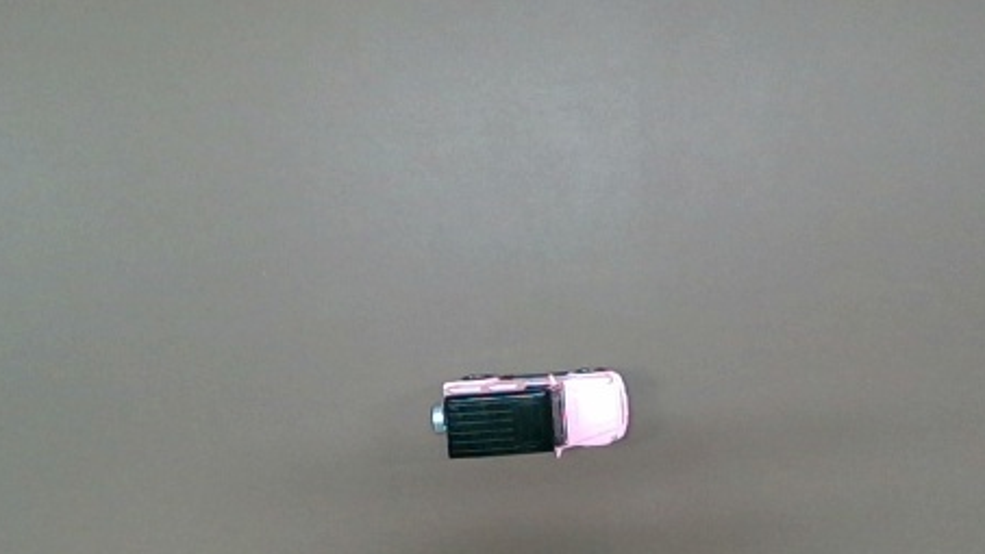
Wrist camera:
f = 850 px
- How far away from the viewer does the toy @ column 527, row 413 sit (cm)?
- About 56.2 cm.
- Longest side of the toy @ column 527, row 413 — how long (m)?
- About 0.130 m.
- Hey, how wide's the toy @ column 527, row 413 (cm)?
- About 5.2 cm.
